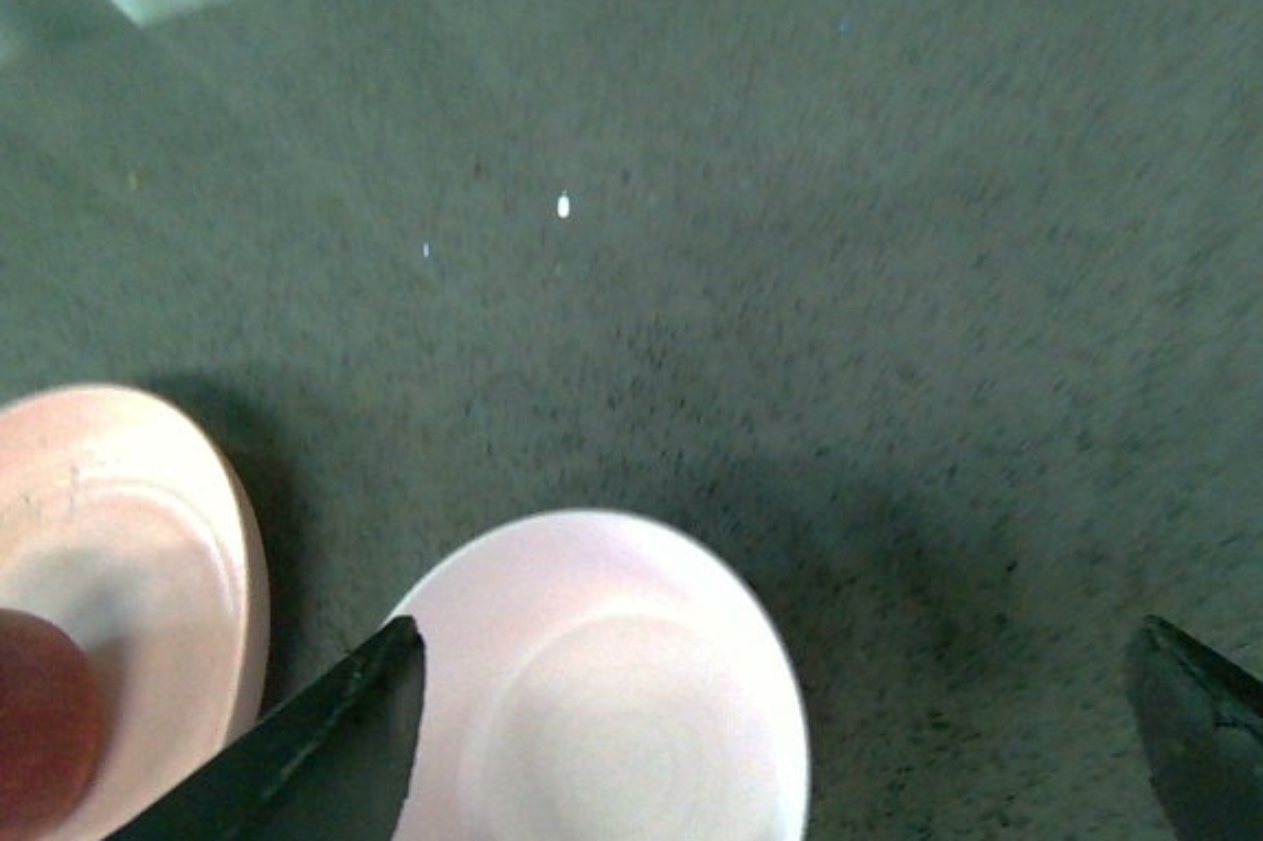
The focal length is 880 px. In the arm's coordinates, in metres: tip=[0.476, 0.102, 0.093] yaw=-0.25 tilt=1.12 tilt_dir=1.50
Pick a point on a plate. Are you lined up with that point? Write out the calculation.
Plate: at (128, 534)
Going straight down, the gripper lands at: (915, 821)
Gap right in the picture ≈ -0.269 m
Gap up in the picture ≈ 0.103 m
Picture right, in the arm's axes = (cos(yaw), sin(yaw)) = (cos(-0.25), sin(-0.25)) = (0.969, -0.247)
Picture up, in the arm's axes = (-sin(yaw), cos(yaw)) = (0.247, 0.969)
Move = gap right * picture right + gap up * picture up = -0.269 * (0.969, -0.247) + 0.103 * (0.247, 0.969) = (-0.235, 0.166) m
New position = tip + move = (0.476, 0.102) + (-0.235, 0.166) = (0.241, 0.268) m
Distance to move = sqrt((-0.235)^2 + 0.166^2) = 0.288 m
Lined up (within 0.02 m)? 0.288 >= 0.02, so no
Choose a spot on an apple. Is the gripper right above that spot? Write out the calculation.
Apple: at (51, 699)
Going straight down, the gripper lands at: (915, 821)
Gap right in the picture ≈ -0.257 m
Gap up in the picture ≈ 0.039 m
Picture right, in the arm's axes = (cos(yaw), sin(yaw)) = (cos(-0.25), sin(-0.25)) = (0.969, -0.247)
Picture up, in the arm's axes = (-sin(yaw), cos(yaw)) = (0.247, 0.969)
Move = gap right * picture right + gap up * picture up = -0.257 * (0.969, -0.247) + 0.039 * (0.247, 0.969) = (-0.239, 0.101) m
New position = tip + move = (0.476, 0.102) + (-0.239, 0.101) = (0.237, 0.203) m
Distance to move = sqrt((-0.239)^2 + 0.101^2) = 0.259 m
Lined up (within 0.02 m)? 0.259 >= 0.02, so no
